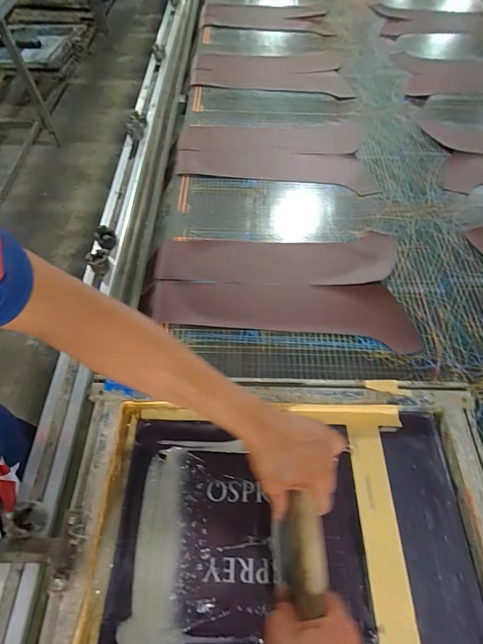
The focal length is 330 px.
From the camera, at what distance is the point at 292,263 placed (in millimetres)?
651

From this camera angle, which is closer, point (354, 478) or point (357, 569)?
point (357, 569)

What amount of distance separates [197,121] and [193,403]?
32.63 inches

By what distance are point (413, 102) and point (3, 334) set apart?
5.328 feet

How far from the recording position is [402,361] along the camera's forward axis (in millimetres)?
551

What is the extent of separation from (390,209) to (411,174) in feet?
0.424

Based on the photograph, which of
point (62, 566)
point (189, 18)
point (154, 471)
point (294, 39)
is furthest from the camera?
point (189, 18)

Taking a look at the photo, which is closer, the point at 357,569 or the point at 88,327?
the point at 88,327

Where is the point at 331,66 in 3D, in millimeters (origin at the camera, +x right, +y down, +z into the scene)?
(258, -732, 966)

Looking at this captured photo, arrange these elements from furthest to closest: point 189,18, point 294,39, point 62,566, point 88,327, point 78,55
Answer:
point 78,55
point 189,18
point 294,39
point 62,566
point 88,327

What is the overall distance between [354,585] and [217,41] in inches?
54.69

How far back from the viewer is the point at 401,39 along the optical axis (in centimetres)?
103.0

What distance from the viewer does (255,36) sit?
1.052m

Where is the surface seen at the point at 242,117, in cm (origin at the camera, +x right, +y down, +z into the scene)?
(0.2, -54.9, 90.1)

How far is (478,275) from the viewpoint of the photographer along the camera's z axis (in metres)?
0.637

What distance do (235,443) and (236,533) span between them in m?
0.112

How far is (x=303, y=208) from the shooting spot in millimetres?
717

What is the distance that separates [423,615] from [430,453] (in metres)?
0.192

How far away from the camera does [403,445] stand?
19.10 inches

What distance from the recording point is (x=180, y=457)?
47.0 cm

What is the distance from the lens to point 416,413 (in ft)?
1.662

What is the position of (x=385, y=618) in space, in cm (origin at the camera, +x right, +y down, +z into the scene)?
(17.0, 35.1, 38.9)

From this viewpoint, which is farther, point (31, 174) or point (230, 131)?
point (31, 174)
